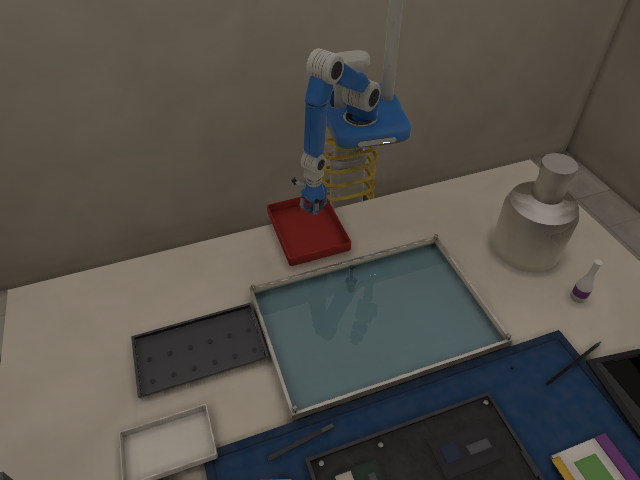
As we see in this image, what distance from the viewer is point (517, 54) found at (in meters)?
3.110

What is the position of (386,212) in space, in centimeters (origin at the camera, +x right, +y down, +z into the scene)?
(30.9, -12.8, 233.4)

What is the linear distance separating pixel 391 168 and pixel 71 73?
1.987 meters

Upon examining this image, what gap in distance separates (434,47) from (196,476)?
2.483 m

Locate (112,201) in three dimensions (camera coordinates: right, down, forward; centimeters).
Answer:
(-117.2, -21.8, 284.1)

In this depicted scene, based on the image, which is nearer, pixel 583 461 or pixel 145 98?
pixel 583 461

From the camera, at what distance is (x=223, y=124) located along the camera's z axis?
2746mm

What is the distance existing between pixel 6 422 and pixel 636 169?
373.4cm

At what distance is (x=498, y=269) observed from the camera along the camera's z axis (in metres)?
2.086

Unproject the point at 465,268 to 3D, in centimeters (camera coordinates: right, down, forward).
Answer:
(60.5, 11.9, 209.1)

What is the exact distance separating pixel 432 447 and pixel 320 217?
1.118 metres

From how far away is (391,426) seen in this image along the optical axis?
161.9 cm

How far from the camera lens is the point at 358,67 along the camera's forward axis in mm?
1984

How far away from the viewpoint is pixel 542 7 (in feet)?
9.628

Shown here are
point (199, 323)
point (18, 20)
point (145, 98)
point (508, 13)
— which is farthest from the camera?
point (508, 13)

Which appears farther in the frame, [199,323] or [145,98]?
[145,98]

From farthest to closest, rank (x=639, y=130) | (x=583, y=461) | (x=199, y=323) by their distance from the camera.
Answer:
1. (x=639, y=130)
2. (x=199, y=323)
3. (x=583, y=461)

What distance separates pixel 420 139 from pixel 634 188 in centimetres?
150.6

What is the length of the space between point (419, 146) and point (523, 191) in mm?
1443

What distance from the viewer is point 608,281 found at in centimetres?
203.5

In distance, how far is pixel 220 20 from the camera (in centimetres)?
236.5

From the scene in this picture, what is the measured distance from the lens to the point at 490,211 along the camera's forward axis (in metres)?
2.331

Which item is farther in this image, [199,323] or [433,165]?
[433,165]
